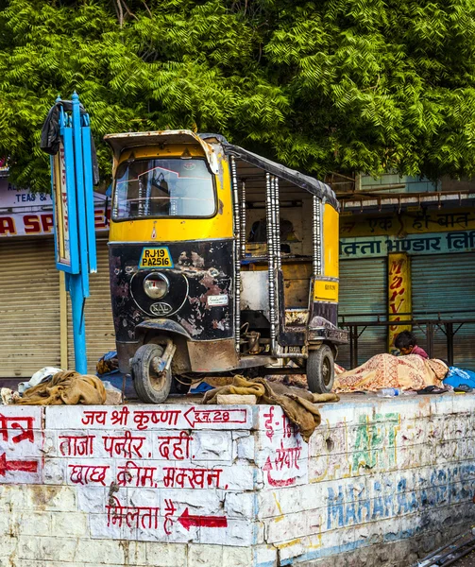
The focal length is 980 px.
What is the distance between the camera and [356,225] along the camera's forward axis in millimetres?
19234

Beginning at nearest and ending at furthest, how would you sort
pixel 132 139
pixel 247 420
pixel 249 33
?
1. pixel 247 420
2. pixel 132 139
3. pixel 249 33

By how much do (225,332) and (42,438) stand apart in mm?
2090

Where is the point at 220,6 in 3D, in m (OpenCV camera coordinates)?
(-0.23, -3.69, 13.12)

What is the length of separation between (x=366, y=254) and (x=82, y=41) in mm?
8038

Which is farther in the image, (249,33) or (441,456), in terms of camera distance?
(249,33)

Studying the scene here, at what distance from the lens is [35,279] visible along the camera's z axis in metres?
18.6

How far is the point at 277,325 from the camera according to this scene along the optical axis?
9719mm

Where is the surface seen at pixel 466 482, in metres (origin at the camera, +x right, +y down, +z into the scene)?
(2.52, 2.19, 10.85)

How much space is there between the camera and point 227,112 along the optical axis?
12.5 metres

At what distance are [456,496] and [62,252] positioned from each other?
497 cm

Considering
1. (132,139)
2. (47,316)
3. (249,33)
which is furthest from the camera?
(47,316)

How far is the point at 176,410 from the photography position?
296 inches

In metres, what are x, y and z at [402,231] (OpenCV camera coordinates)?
(3.16, -0.98, 18.84)

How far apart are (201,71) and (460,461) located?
231 inches

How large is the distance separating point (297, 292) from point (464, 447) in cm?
249

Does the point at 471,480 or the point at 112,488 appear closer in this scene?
the point at 112,488

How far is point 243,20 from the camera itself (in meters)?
13.5

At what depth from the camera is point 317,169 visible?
13.1 meters

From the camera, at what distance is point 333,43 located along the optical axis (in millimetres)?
12781

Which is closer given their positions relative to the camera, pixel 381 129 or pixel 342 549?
pixel 342 549

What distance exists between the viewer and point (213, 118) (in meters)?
12.4

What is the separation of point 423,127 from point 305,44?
1874 millimetres
